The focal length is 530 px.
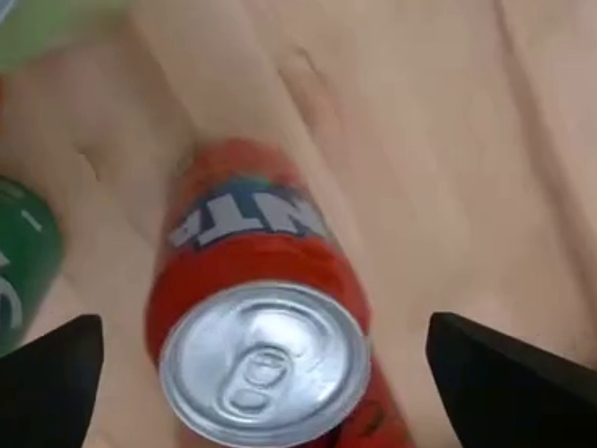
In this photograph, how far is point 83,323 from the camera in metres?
0.095

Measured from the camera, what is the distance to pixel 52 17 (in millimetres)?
109

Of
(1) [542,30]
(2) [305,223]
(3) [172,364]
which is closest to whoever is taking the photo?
(3) [172,364]

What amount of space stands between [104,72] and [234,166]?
0.242ft

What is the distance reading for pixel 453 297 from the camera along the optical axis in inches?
10.91

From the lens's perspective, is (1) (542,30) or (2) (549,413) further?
(1) (542,30)

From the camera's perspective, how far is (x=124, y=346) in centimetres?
25.9

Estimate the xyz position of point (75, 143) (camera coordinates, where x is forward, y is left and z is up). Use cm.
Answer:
(21.6, 9.6, 3.5)

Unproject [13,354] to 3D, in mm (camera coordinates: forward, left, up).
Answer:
(78, 46, -21)

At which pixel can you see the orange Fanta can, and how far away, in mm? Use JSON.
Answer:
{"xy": [263, 336], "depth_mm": 122}

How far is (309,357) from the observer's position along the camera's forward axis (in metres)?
0.127

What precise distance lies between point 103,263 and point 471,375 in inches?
7.48

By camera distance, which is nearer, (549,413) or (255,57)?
(549,413)

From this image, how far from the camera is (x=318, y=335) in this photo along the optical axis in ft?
0.410

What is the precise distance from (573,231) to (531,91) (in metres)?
0.075

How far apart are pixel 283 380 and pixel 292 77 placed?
0.136 metres

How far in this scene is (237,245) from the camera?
0.126 meters

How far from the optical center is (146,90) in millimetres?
213
